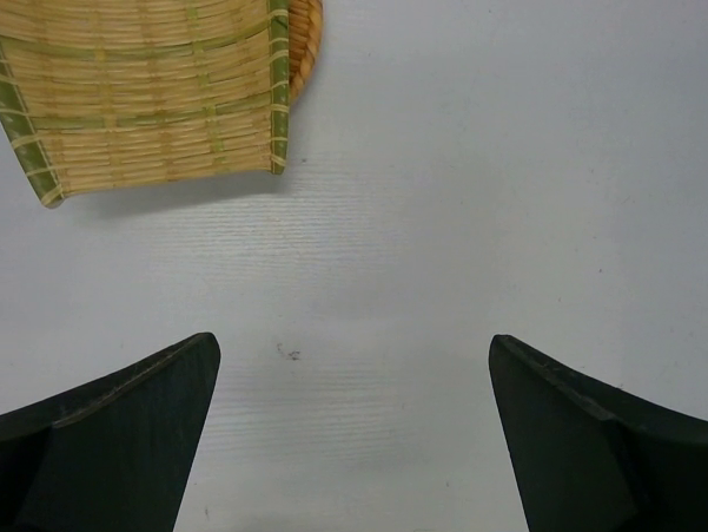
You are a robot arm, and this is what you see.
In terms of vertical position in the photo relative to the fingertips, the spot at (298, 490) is further down.
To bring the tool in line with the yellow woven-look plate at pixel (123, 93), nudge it left.
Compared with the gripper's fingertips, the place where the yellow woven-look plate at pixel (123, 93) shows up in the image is higher.
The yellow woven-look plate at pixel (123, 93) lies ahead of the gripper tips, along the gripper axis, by 6.3 inches.
